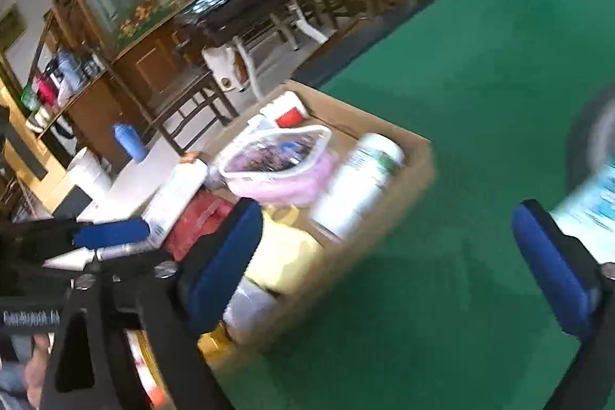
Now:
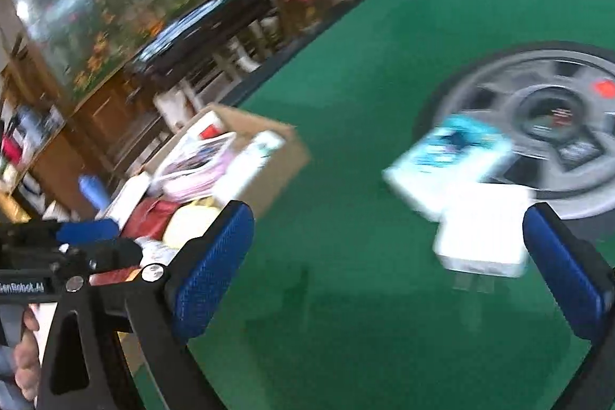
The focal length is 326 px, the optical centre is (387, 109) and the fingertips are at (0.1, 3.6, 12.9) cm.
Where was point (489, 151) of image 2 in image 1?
out of view
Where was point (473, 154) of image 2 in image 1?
out of view
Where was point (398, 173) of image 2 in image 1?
[573, 223]
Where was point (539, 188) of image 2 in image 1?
out of view
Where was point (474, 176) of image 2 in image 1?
out of view
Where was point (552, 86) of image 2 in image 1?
out of view
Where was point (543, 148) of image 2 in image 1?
out of view
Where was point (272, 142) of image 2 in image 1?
[390, 153]
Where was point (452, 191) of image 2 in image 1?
out of view
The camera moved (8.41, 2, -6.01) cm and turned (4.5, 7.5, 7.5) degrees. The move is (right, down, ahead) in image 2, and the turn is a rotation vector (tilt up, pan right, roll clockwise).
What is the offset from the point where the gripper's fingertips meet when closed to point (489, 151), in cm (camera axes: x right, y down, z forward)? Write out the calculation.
In image 1: out of view, so can't triangulate
Depth ~ 21.1 cm
Right of the camera ~ 6.8 cm
Down from the camera ~ 2.9 cm
Offset = (right, down, depth) - fingertips = (6.8, 2.9, 21.1) - (0.1, 3.6, 12.9) = (6.7, -0.7, 8.2) cm
If I closed now, would that point be between the fingertips? no
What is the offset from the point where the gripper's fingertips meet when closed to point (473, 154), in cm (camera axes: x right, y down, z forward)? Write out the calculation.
In image 1: out of view, so can't triangulate
Depth ~ 21.4 cm
Right of the camera ~ 5.8 cm
Down from the camera ~ 3.1 cm
Offset = (right, down, depth) - fingertips = (5.8, 3.1, 21.4) - (0.1, 3.6, 12.9) = (5.7, -0.5, 8.5) cm
If I closed now, would that point be between the fingertips? no
